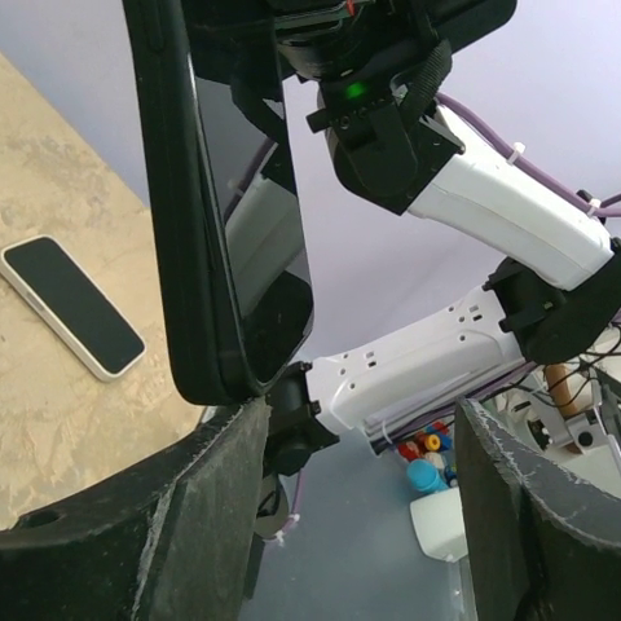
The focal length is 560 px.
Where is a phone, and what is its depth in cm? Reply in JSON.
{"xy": [39, 268], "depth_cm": 51.1}
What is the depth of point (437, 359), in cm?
49.9
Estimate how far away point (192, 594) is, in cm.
9.0
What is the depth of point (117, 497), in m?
0.080
